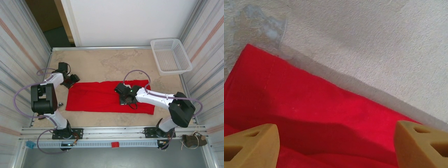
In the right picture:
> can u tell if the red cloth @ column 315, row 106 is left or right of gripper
left
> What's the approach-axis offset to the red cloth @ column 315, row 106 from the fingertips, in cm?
1.9
